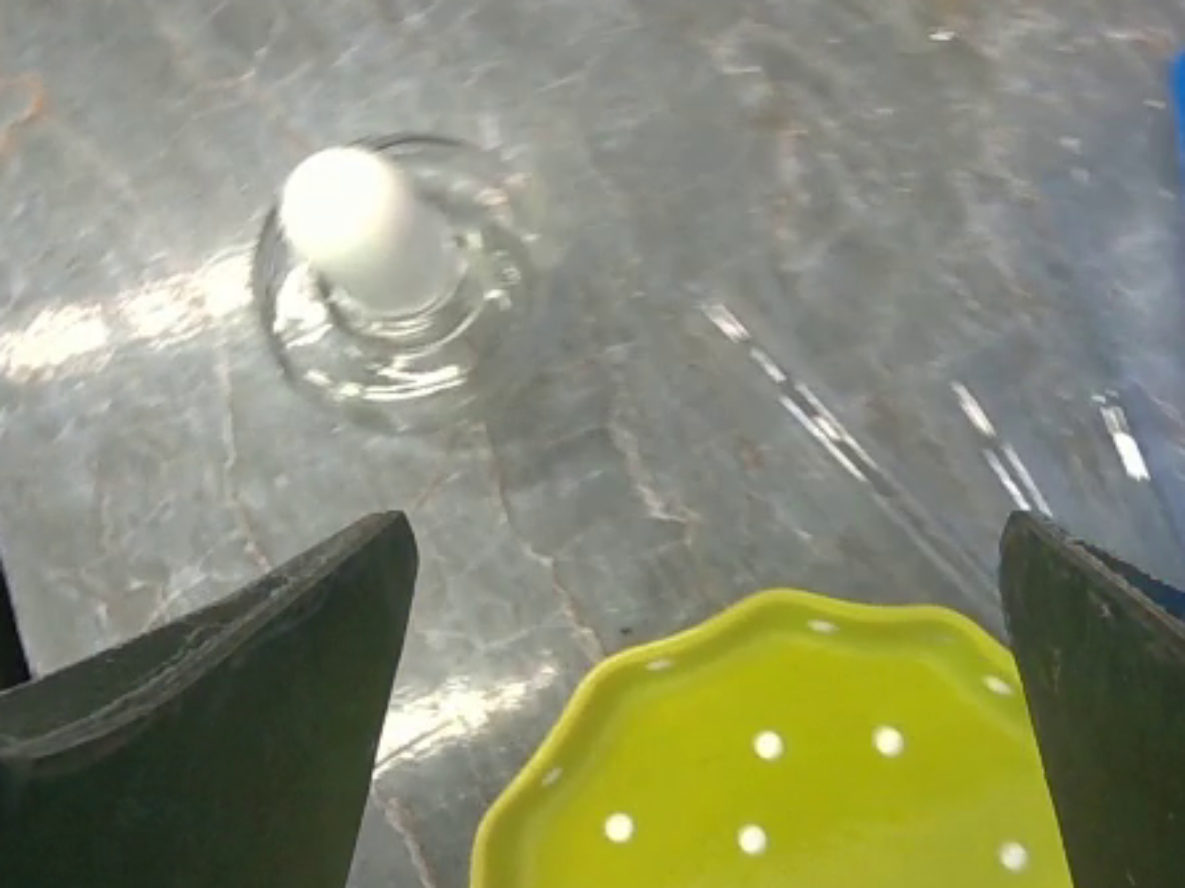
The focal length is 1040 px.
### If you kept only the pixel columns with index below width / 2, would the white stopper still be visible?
yes

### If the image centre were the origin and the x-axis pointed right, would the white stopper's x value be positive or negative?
negative

